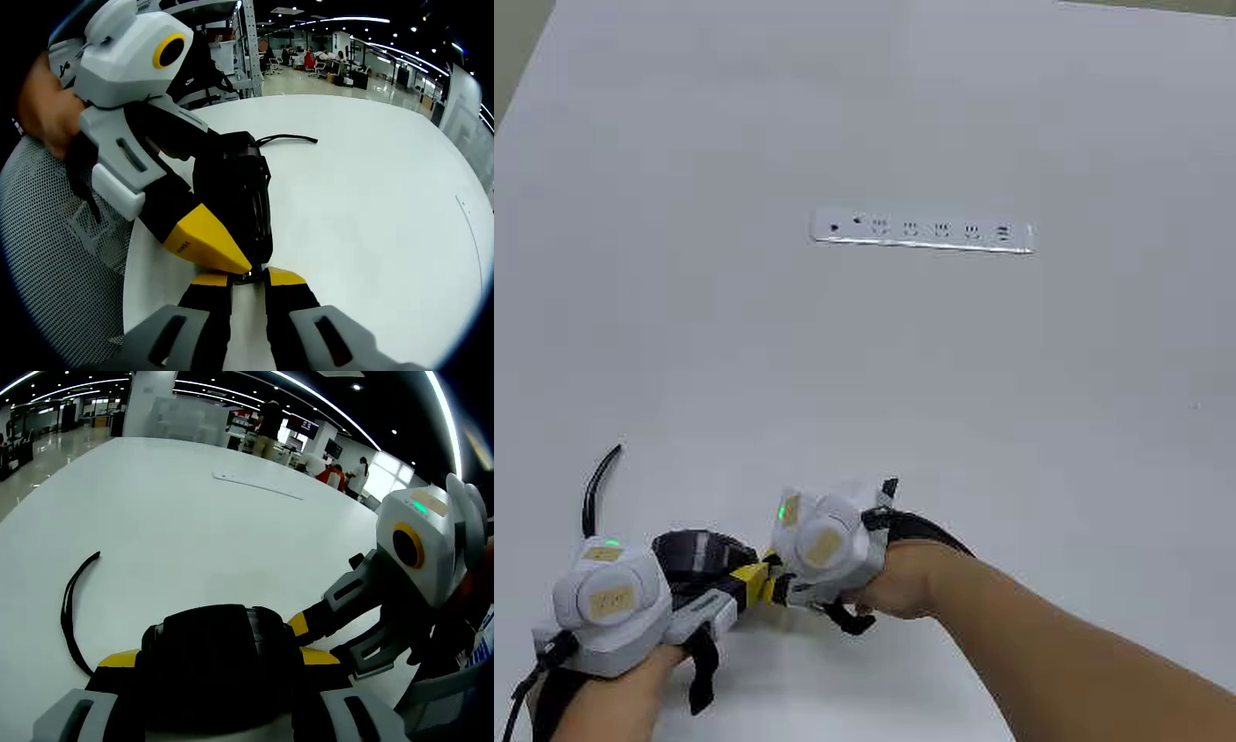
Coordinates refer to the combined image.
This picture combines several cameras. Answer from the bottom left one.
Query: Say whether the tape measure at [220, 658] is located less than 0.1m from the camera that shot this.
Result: Yep
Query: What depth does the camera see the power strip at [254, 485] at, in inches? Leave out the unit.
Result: 17.6
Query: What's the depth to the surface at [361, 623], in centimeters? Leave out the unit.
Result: 21.3
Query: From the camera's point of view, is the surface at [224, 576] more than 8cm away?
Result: Yep
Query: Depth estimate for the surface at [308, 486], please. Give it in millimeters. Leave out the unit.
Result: 643
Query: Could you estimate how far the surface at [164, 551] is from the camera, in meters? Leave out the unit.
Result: 0.196
